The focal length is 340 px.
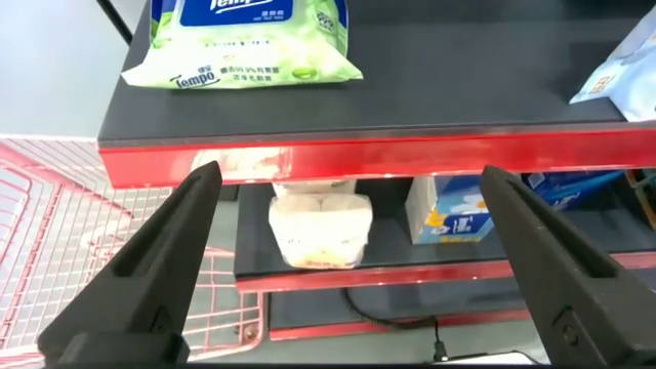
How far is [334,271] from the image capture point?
64.9cm

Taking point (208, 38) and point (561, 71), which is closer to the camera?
point (208, 38)

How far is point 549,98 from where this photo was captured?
0.966 ft

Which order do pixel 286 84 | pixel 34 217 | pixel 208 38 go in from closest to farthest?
1. pixel 208 38
2. pixel 286 84
3. pixel 34 217

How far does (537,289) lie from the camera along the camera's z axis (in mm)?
90

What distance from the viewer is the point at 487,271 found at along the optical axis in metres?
0.666

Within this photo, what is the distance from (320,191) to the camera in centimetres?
57.5

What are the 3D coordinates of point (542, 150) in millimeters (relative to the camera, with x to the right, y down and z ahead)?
(186, -35, 285)

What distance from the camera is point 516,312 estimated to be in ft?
3.327

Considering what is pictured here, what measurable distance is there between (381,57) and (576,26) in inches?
8.23

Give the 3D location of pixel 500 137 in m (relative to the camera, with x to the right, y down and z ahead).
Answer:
(0.147, -0.045, 0.280)

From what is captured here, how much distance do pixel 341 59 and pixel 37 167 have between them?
2.300 feet

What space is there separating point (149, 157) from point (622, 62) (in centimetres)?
39.1

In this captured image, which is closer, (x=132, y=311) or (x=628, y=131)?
(x=132, y=311)

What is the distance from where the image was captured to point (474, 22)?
34.5 cm

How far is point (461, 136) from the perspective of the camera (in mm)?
280

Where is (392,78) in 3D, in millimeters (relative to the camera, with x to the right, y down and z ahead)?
(61, -104, 310)

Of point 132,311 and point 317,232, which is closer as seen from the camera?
point 132,311

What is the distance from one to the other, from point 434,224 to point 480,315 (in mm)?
614

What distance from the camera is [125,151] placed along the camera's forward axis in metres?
0.290

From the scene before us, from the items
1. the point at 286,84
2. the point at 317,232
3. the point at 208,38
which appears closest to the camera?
the point at 208,38

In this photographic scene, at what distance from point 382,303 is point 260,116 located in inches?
33.91

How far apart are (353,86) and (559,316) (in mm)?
260
